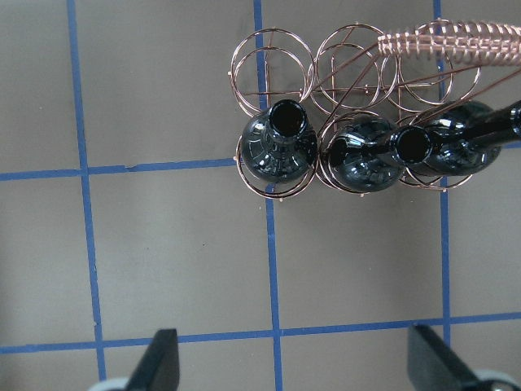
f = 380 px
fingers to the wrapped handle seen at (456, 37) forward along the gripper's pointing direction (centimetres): 3.1
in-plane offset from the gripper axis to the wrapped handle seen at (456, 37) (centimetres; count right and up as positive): 8.1, 13.2
